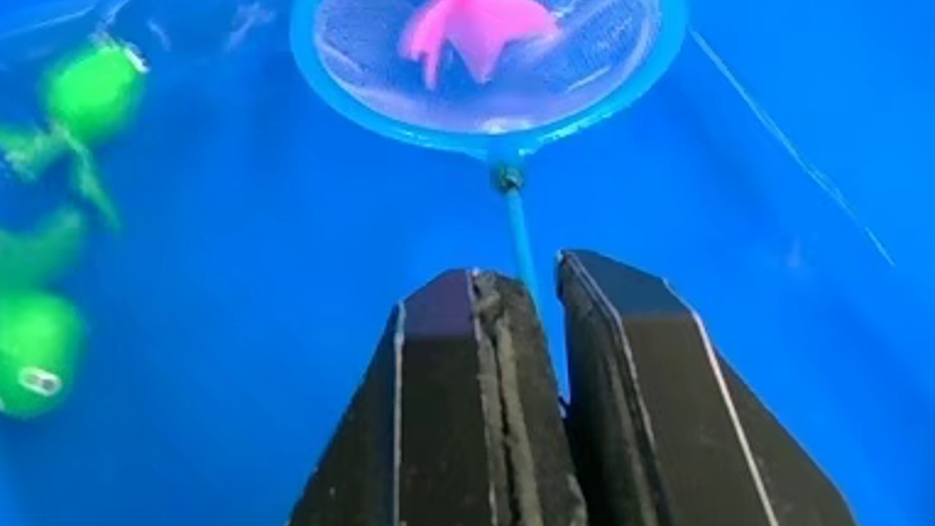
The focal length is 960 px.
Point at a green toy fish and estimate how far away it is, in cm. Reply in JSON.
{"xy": [91, 91], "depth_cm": 19.8}
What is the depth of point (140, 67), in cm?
20.7
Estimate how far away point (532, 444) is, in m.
0.066
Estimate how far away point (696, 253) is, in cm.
21.5
